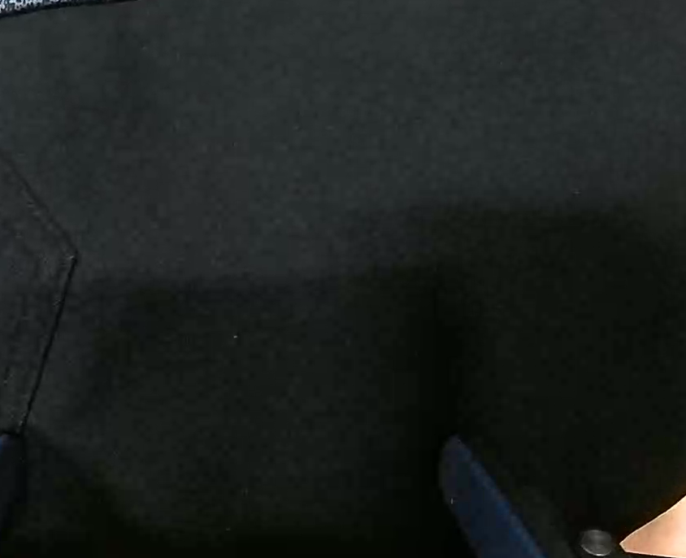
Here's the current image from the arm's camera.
viewer distance to the point at (334, 0): 121 mm.
the point at (389, 278) distance to camera: 114 mm.
lens-to-point at (108, 111) distance: 108 mm.
the point at (392, 479) depth from viewpoint: 111 mm.
depth to the point at (129, 525): 103 mm.
